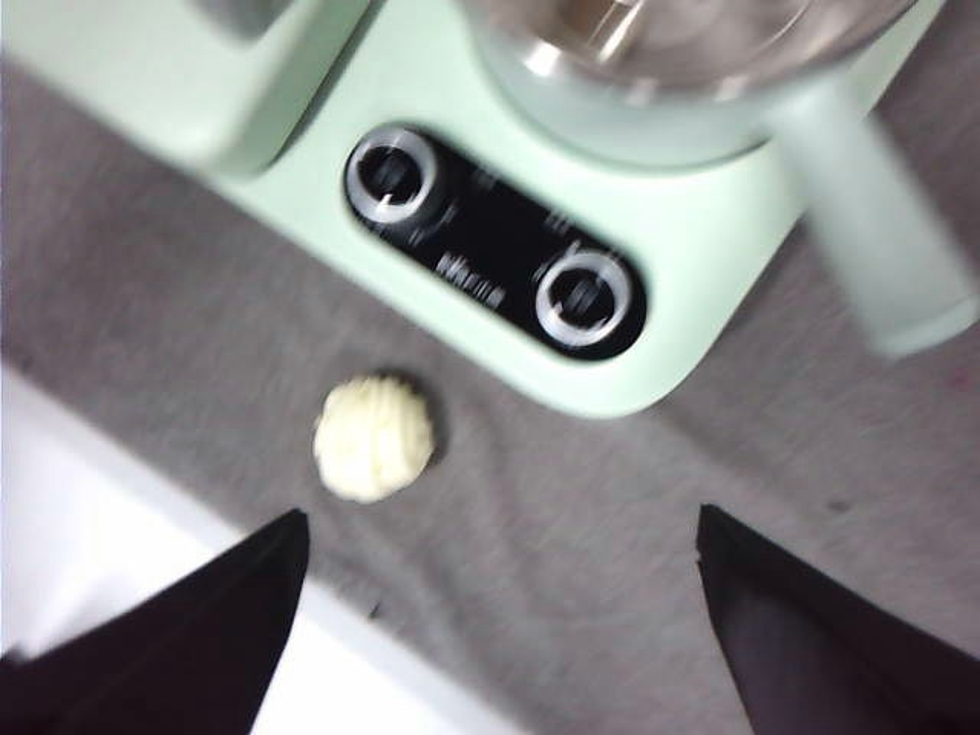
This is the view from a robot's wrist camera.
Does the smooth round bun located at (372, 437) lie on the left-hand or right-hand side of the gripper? left
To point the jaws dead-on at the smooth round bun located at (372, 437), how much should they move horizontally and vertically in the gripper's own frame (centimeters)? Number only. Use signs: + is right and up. [-5.8, -6.8]
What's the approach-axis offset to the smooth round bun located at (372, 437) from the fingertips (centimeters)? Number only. 16.9
